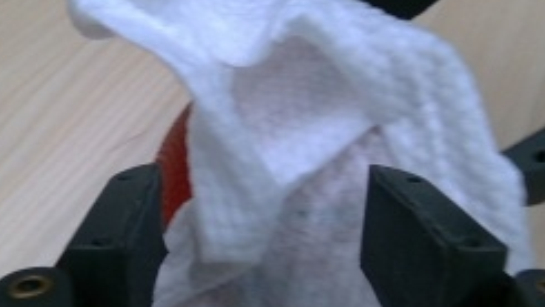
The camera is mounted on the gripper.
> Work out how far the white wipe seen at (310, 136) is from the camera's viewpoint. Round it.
roughly 4 inches
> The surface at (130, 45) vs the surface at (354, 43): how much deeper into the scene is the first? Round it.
roughly 8 inches
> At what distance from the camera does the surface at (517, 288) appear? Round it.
roughly 3 inches
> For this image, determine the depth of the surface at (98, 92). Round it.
roughly 11 inches
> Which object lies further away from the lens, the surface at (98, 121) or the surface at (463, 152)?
the surface at (98, 121)
